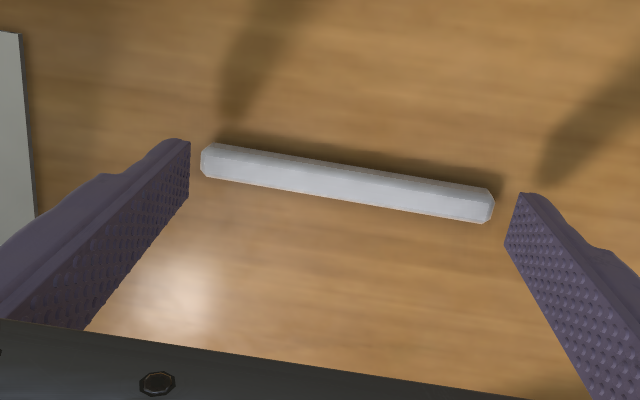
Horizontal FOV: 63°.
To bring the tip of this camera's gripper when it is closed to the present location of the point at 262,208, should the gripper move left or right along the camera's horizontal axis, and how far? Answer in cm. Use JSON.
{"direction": "left", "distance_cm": 3.9}

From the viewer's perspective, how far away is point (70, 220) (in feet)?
0.42

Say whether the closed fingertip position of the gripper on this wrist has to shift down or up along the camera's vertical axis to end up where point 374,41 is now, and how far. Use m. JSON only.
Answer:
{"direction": "up", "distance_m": 0.062}

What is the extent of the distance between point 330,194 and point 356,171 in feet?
0.05

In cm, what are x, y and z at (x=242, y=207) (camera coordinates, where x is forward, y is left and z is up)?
(24.6, 3.7, -0.4)

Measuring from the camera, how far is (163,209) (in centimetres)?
17.8

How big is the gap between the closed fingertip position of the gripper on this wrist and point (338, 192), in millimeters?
16

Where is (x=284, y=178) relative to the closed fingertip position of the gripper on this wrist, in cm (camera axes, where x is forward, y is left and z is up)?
(1.6, 2.7, 0.7)

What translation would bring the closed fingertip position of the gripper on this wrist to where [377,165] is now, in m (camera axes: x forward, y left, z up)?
(0.023, -0.013, 0.013)

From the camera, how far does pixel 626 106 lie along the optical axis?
0.21m

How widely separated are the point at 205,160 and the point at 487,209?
122 mm

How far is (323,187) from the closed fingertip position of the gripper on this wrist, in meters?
0.02

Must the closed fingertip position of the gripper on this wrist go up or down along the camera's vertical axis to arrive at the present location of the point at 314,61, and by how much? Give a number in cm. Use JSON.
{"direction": "up", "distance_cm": 5.5}

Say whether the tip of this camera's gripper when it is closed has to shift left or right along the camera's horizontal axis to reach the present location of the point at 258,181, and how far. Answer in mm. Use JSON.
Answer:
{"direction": "left", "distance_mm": 39}

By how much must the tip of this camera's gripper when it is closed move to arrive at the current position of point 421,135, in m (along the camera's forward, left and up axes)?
(0.015, -0.031, 0.025)

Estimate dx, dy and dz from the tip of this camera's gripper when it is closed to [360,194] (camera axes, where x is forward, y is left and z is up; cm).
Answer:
(1.5, -0.5, 0.0)

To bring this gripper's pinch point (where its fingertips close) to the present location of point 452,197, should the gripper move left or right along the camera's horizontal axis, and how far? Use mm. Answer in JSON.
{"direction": "right", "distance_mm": 44}

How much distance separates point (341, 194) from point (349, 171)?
10mm

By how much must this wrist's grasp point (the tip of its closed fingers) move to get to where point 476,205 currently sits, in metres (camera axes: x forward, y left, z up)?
(0.011, -0.054, -0.005)

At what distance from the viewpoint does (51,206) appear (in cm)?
25.7
